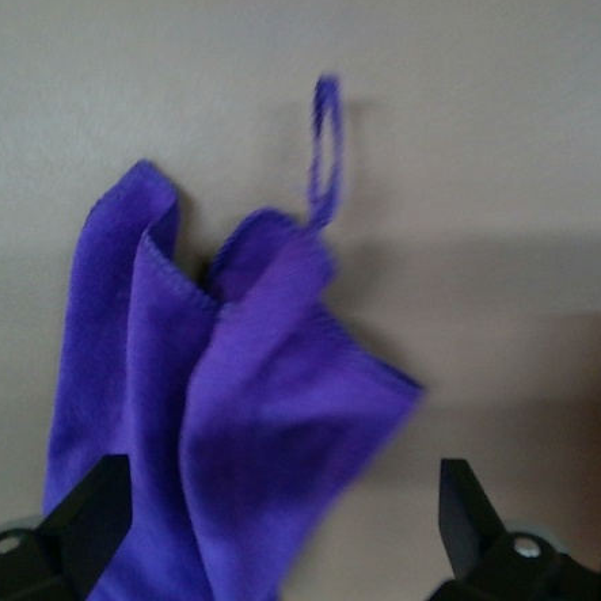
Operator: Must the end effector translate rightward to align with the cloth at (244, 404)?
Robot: No.
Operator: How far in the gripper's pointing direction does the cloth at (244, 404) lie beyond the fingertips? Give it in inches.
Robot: 1.0 in.
